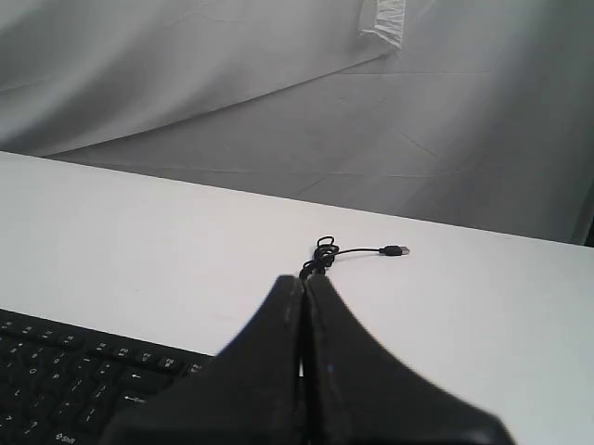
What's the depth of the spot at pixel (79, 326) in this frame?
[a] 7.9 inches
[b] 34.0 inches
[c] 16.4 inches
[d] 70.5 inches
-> [c]
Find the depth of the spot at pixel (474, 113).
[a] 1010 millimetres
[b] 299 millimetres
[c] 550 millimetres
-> [a]
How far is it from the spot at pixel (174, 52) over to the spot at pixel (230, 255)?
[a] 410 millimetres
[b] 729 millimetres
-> [b]
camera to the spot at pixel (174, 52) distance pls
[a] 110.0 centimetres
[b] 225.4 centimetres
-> [a]
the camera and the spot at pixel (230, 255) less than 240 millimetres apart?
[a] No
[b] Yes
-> [a]
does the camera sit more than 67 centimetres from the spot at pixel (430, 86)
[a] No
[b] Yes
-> [b]
